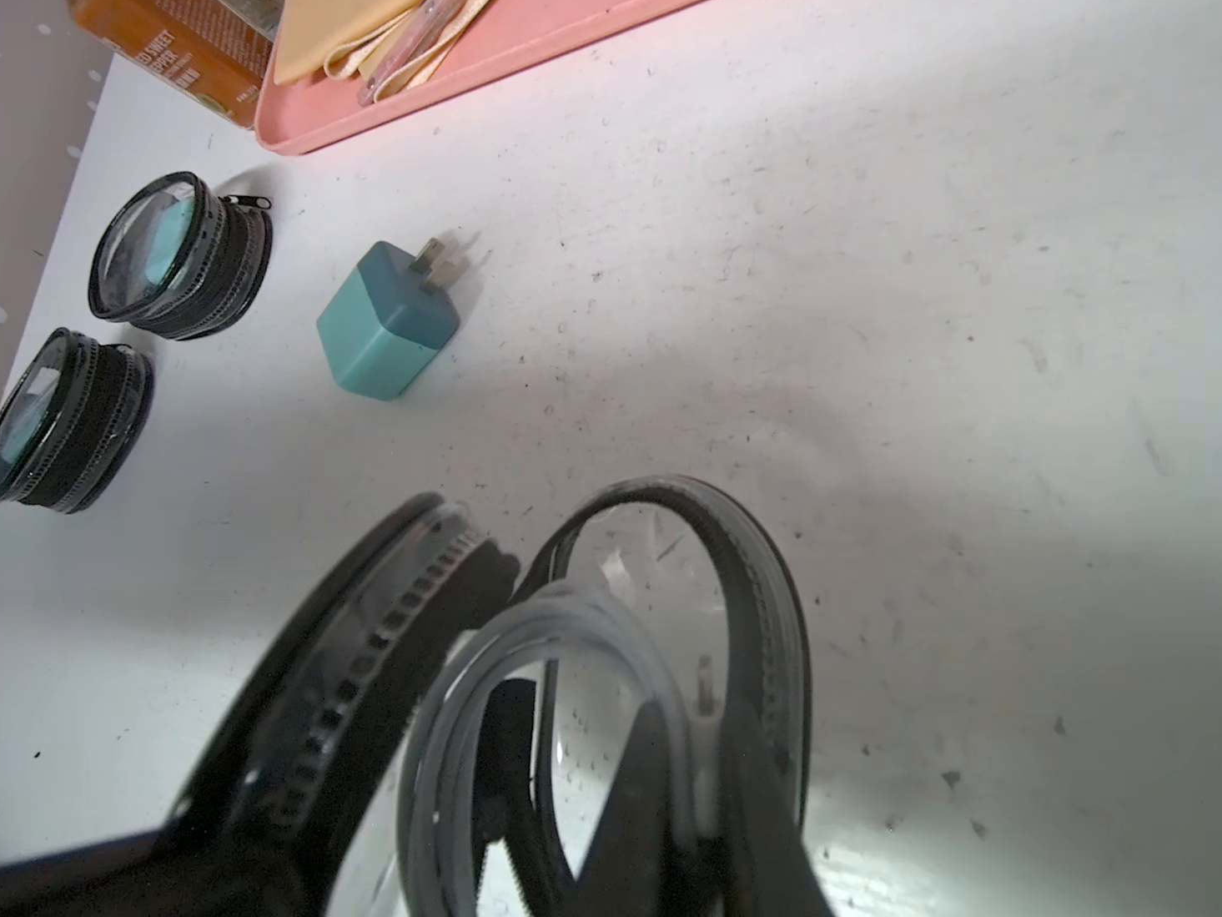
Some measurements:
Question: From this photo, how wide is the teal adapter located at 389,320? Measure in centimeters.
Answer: About 4.5 centimeters.

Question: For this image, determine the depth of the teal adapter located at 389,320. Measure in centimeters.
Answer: Estimated at 20.9 centimeters.

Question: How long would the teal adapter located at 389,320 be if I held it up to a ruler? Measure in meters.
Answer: Maybe 0.071 meters.

